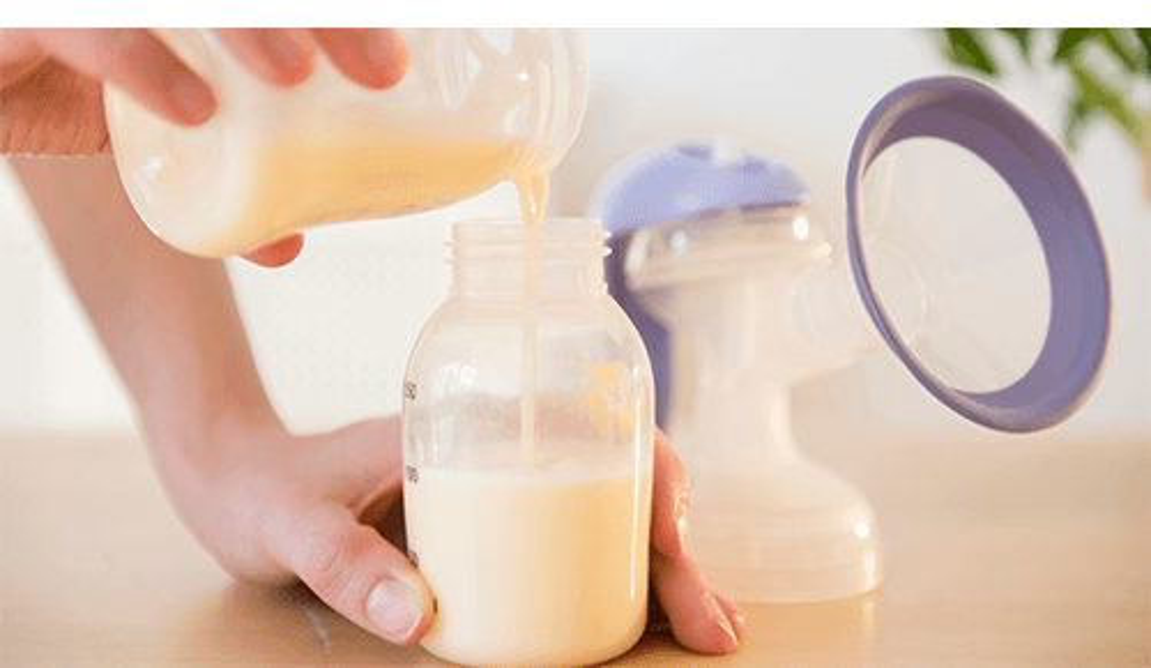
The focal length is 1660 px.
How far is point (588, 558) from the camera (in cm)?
37.5
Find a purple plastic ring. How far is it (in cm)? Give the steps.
Pixel: (1050, 224)
Edges: (935, 81), (1069, 413)
Size in the image = √((1069 − 935)² + (413 − 81)²) = 358 px
Physical size ≈ 9.0 cm
Depth = focal length × physical size ÷ size in the image = 1660 × 9.0 ÷ 358 = 41.7 cm
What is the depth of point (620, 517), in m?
0.38
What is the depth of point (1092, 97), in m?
0.52
